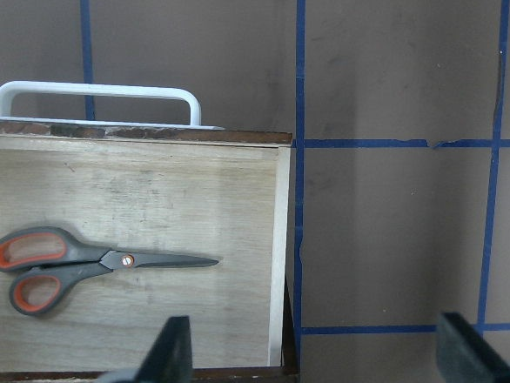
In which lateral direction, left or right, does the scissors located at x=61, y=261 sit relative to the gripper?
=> left
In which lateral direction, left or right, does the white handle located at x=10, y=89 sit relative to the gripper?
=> left
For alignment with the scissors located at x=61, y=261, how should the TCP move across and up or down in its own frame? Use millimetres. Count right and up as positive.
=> (-208, -38)
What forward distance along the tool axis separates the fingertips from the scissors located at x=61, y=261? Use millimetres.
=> 197
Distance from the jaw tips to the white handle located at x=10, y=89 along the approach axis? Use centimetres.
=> 18
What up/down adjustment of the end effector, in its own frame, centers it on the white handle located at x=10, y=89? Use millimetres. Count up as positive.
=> 112
